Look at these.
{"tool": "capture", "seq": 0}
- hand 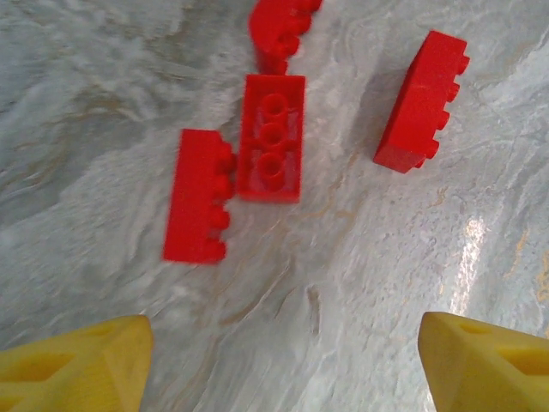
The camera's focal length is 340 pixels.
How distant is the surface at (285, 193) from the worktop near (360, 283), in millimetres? Around 62mm.
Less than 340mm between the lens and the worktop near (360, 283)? Yes.
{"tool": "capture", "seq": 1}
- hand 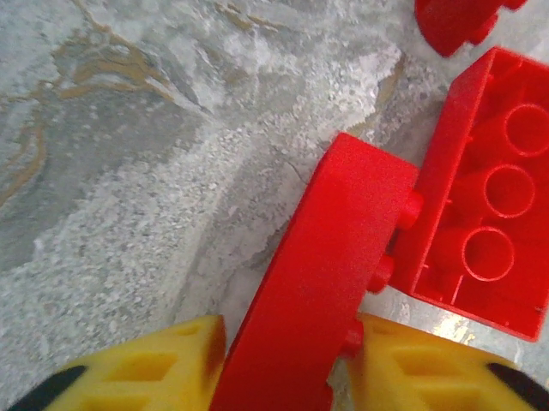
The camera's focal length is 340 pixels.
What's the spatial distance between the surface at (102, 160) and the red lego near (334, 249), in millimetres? Around 75mm.
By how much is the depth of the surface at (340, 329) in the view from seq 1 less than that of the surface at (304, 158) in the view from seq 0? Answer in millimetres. 120mm.
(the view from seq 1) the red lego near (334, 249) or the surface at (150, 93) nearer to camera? The red lego near (334, 249).
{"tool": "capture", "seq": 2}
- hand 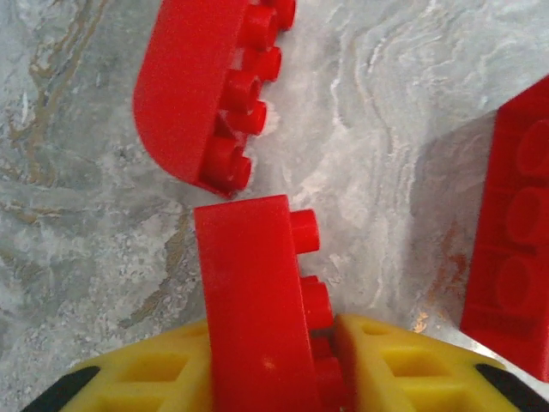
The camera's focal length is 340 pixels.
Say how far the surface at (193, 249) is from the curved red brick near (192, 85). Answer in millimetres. Around 48mm.
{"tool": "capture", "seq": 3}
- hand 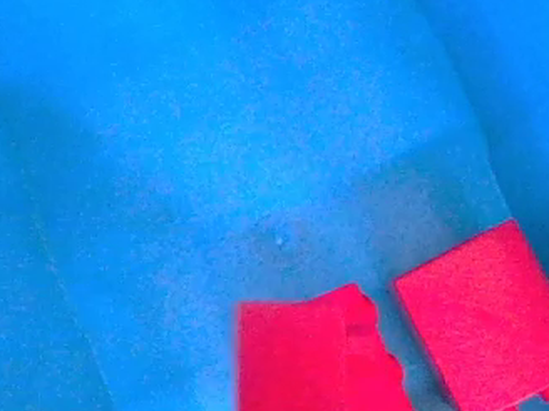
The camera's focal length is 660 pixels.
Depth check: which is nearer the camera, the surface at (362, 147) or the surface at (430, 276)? The surface at (430, 276).
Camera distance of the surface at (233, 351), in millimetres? Around 183mm.
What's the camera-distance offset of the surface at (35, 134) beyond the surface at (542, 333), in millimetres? Around 43mm.
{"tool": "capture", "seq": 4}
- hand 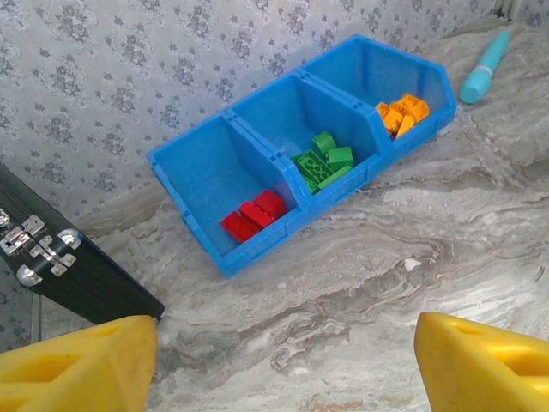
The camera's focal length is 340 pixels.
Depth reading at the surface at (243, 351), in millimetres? Around 431mm.
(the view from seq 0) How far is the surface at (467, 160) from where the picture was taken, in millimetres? Around 184mm.
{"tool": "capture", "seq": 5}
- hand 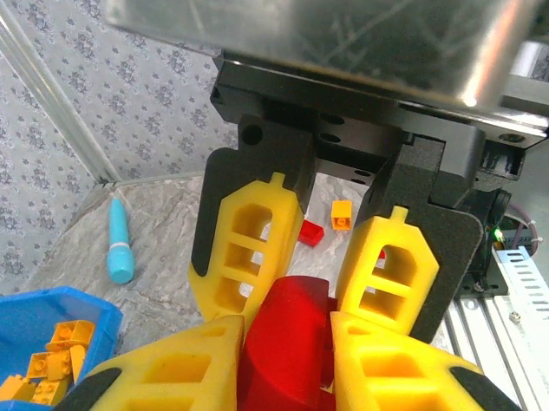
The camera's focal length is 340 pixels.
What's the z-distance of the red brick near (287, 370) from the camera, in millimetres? Around 69mm.
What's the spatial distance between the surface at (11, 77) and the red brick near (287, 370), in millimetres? Around 856mm.
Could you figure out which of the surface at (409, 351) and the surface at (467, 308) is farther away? The surface at (467, 308).
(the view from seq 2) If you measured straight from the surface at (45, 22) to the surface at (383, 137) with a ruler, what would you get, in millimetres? Around 116mm.
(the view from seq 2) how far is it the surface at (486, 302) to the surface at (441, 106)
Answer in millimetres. Around 54mm.
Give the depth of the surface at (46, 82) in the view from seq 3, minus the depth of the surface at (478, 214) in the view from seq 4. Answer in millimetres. -278mm.
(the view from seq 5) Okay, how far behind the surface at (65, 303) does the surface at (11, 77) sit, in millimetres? Around 207mm.
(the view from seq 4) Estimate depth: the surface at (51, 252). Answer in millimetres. Around 316mm.
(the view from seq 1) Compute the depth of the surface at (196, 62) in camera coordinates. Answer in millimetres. Around 103mm.
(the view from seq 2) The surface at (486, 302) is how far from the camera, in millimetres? Around 79mm.
